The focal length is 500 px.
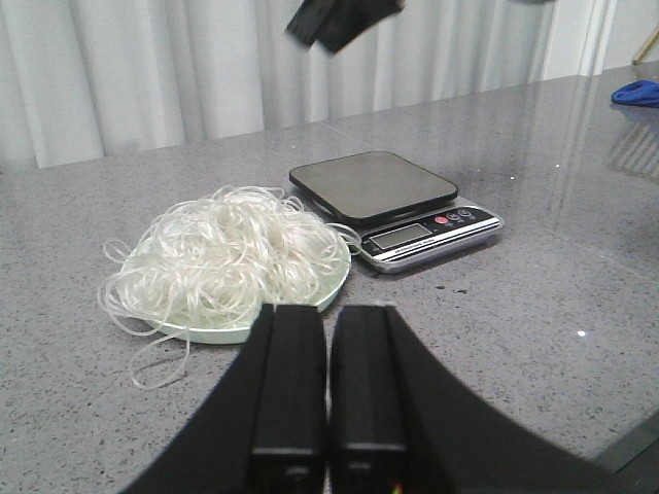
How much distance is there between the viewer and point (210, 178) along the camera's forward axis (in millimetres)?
634

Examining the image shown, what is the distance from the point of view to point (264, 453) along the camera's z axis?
2.82 inches

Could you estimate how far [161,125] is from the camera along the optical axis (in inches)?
28.69

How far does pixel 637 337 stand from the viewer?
0.36 meters

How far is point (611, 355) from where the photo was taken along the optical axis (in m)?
0.34

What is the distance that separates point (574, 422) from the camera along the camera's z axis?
292 mm

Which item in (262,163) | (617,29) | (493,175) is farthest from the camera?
(617,29)

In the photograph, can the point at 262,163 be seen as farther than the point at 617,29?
No

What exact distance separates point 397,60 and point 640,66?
722mm

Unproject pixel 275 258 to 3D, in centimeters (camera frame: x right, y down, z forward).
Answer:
(-4.1, 2.6, 37.3)

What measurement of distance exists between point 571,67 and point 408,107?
0.49 m

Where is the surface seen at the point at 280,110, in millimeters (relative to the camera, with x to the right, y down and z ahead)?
(-83, -189, 842)

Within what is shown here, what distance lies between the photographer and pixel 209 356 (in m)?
0.34

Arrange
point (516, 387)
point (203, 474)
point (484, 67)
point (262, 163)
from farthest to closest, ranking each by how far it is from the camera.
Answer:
1. point (484, 67)
2. point (262, 163)
3. point (516, 387)
4. point (203, 474)

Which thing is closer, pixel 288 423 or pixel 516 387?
pixel 288 423

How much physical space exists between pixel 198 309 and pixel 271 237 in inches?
2.93

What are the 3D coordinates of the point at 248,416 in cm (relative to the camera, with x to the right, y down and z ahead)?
(-1.2, 2.8, 7.5)

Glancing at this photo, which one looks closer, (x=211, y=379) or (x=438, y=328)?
(x=211, y=379)

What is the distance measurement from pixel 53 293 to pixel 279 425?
0.40m

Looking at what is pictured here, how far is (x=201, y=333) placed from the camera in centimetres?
33.8

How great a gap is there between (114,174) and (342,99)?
413 millimetres

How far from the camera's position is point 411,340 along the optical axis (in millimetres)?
98
